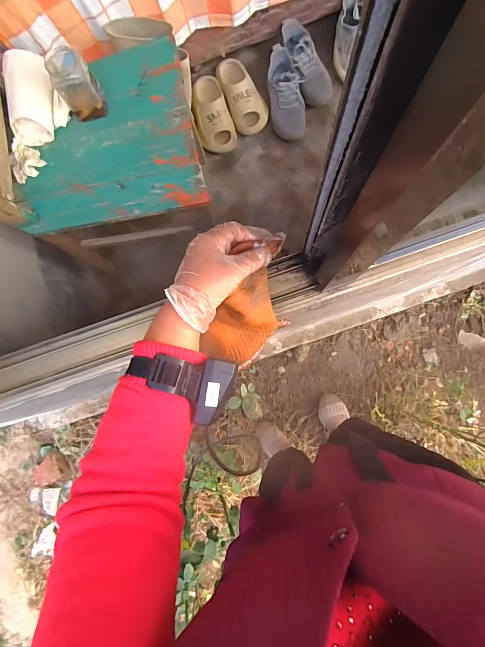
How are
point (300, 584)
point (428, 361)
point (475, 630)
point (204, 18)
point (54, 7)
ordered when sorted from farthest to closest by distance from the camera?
point (428, 361) → point (204, 18) → point (54, 7) → point (300, 584) → point (475, 630)

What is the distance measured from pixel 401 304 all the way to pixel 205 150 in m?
0.84

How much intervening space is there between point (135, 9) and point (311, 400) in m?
1.29

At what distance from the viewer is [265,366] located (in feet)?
3.99

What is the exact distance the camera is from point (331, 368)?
1.18m

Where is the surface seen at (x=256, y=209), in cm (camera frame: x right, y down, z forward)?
(4.6, -37.7, 108.6)

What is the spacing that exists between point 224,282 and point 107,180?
0.53m

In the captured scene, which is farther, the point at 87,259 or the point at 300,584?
the point at 87,259

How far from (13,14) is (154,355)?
1075 mm

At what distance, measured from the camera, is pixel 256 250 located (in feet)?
1.24

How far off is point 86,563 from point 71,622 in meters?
0.04

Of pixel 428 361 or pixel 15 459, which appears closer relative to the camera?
pixel 428 361

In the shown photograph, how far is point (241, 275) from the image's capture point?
35.6 cm

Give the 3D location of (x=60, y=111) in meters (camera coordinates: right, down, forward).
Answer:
(-0.393, -0.458, 0.706)

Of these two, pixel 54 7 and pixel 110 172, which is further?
pixel 54 7

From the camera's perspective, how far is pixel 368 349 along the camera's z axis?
1.18 metres

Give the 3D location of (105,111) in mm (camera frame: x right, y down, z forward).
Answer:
(-300, -467, 720)

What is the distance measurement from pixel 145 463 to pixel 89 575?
8.3cm

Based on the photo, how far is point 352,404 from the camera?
1.17 metres

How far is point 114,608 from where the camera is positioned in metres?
0.20

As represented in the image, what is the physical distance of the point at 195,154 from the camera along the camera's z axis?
27.29 inches

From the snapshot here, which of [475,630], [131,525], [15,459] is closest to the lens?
[475,630]

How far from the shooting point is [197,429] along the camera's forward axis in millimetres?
1092
